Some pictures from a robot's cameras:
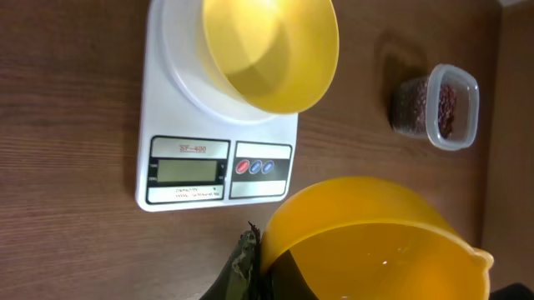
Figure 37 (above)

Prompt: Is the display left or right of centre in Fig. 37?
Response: Left.

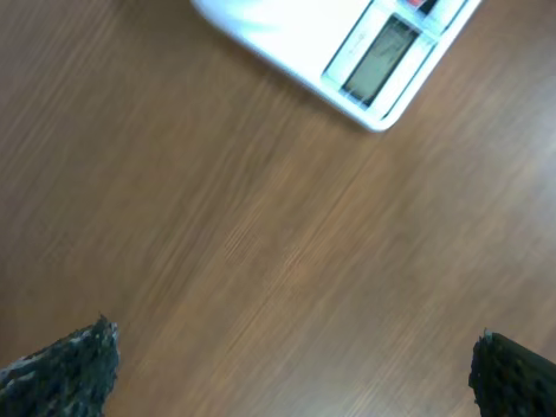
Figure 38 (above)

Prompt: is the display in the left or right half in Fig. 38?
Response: Right.

